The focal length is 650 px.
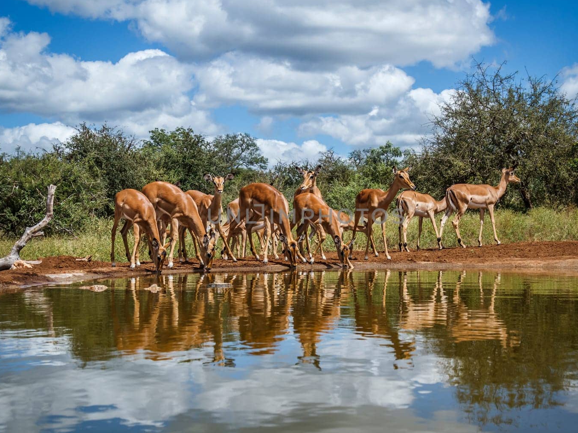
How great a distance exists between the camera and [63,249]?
18.1 m

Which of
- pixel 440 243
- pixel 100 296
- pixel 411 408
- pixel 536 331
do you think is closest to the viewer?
pixel 411 408

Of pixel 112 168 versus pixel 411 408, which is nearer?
pixel 411 408

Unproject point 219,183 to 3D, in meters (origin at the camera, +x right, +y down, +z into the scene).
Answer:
(-1.75, -0.85, 16.56)

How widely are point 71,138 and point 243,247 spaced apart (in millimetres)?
13940

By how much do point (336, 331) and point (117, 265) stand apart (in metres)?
9.62

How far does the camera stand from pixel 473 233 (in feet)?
73.7

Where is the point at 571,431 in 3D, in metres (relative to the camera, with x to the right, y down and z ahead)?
(1.60, 1.22, 3.66)

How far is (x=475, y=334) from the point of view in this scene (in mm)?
6489

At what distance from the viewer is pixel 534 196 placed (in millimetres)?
30245

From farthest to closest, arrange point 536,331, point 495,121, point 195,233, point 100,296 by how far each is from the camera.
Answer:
point 495,121 > point 195,233 > point 100,296 > point 536,331

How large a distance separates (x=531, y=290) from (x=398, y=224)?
44.9 ft

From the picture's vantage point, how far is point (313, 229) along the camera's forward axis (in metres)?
19.7

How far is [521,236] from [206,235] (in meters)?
11.8

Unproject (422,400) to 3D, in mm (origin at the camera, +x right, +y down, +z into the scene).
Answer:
(882, 1220, 4301)

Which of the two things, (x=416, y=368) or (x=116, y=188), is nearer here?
(x=416, y=368)

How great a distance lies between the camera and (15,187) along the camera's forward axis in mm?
22114

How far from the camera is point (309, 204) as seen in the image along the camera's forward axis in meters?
16.7

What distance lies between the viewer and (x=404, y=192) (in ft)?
66.2

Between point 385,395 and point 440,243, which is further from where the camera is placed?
point 440,243

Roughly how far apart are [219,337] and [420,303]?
11.8 feet

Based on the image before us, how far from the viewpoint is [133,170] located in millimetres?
29214

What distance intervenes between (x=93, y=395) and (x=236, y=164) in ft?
191
